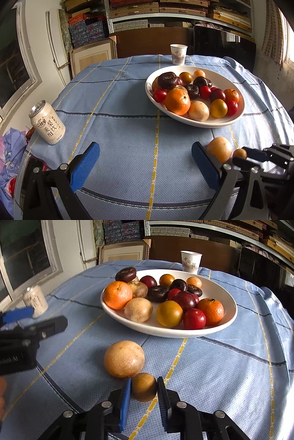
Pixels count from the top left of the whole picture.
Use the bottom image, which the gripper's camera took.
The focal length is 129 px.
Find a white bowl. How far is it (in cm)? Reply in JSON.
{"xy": [230, 318], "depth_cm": 15.3}
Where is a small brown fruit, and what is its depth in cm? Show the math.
Pixel: (143, 387)
Opposite edges: (143, 372), (144, 402)
Size in pixels = √((144 - 143)² + (402 - 372)²) = 30 px
Physical size ≈ 2.8 cm
Depth = focal length · physical size / size in pixels = 129 · 2.8 / 30 = 12.0 cm
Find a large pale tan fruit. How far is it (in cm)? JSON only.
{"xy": [123, 359], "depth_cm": 12.9}
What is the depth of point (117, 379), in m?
0.144
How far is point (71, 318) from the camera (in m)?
0.238
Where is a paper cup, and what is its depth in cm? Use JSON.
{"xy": [191, 261], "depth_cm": 32.9}
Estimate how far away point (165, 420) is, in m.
0.072
